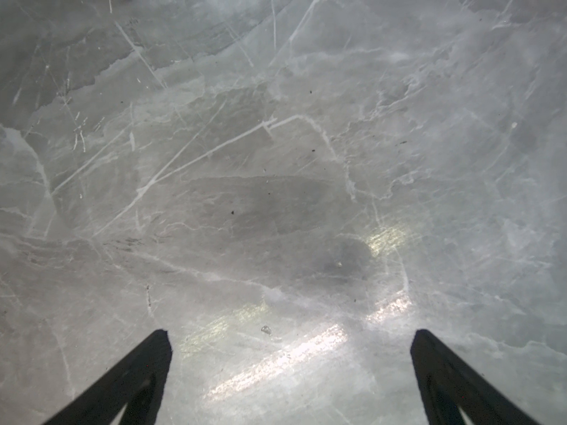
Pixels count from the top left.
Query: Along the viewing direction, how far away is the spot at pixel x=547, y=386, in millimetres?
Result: The camera is 136 mm from the spot at pixel x=547, y=386.
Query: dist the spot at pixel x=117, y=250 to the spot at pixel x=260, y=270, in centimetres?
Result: About 9.5 cm apart.
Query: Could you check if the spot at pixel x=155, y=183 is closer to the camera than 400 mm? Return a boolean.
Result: true
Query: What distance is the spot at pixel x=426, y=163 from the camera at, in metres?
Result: I'd estimate 0.137 m.
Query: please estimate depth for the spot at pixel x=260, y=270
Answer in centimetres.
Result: I'd say 15.2 cm.
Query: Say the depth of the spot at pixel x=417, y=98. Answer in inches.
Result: About 5.3 in.
